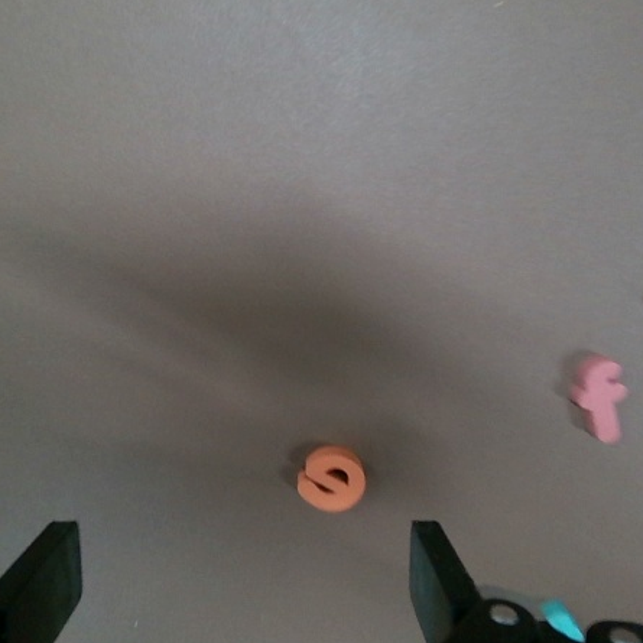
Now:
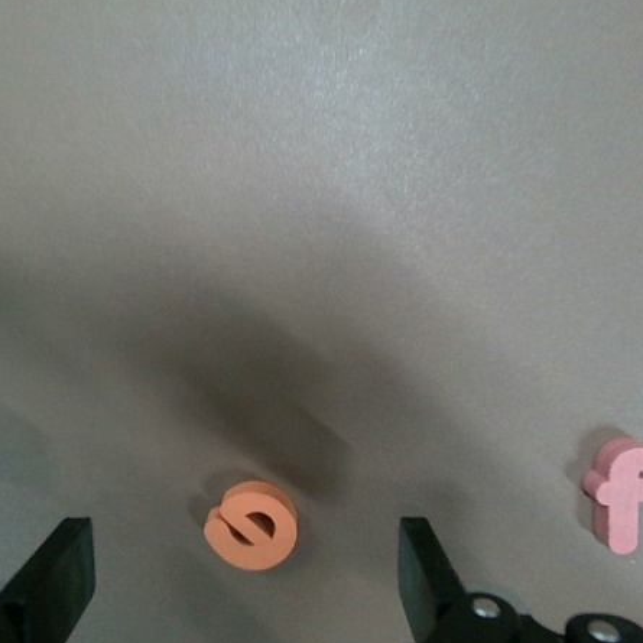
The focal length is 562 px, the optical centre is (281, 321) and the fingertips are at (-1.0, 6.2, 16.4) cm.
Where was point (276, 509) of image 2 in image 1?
[346, 464]
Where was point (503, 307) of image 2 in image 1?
[470, 262]
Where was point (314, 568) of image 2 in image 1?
[385, 501]
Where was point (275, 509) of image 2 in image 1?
[345, 464]
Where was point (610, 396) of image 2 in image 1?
[576, 327]
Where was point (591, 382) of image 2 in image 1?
[558, 319]
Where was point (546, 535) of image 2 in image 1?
[552, 440]
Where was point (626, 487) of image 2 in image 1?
[602, 394]
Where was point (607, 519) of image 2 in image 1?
[593, 419]
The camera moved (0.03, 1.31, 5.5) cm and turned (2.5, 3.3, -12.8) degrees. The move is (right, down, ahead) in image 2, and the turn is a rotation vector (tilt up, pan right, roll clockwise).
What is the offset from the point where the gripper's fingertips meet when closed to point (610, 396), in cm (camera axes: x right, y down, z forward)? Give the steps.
Match in image 1: (576, 327)
Lens distortion: small
With the camera's turn undone = (576, 327) rotated by (-2.5, -3.3, 12.8) degrees = (526, 411)
Disparity in x = 526 - 610 = -84 px
Pixels from centre = 526 - 281 = 245 px
Depth = (focal length · move right - pixels from centre · move ahead) / disparity = (562 · 0.03 - 245 · 5.5) / (-84) = (16.86 - 1347.5) / (-84) = -1330.64 / (-84) = 15.8 cm
Right of the camera = (x - centre x) · depth / focal length = (610 - 281) · 15.8 / 562 = 9.2 cm
Down from the camera = (y - centre y) · depth / focal length = (396 - 321) · 15.8 / 562 = 2.1 cm
From the fingertips = (right, down, depth) - fingertips = (9.2, 2.1, 15.8) - (-1.0, 6.2, 16.4) = (10.2, -4.1, -0.6) cm
If I closed now, would that point be between the fingertips? no
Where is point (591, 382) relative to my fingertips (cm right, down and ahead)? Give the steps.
Match in image 1: (558, 319)
Lens distortion: small
With the camera's turn undone = (558, 319) rotated by (-2.5, -3.3, 12.8) degrees = (511, 400)
Disparity in x = 511 - 591 = -80 px
Pixels from centre = 511 - 281 = 230 px
Depth = (focal length · move right - pixels from centre · move ahead) / disparity = (562 · 0.03 - 230 · 5.5) / (-80) = (16.86 - 1265) / (-80) = -1248.14 / (-80) = 15.6 cm
Right of the camera = (x - centre x) · depth / focal length = (591 - 281) · 15.6 / 562 = 8.6 cm
Down from the camera = (y - centre y) · depth / focal length = (382 - 321) · 15.6 / 562 = 1.7 cm
From the fingertips = (right, down, depth) - fingertips = (8.6, 1.7, 15.6) - (-1.0, 6.2, 16.4) = (9.6, -4.5, -0.8) cm
If I closed now, would that point be between the fingertips? no
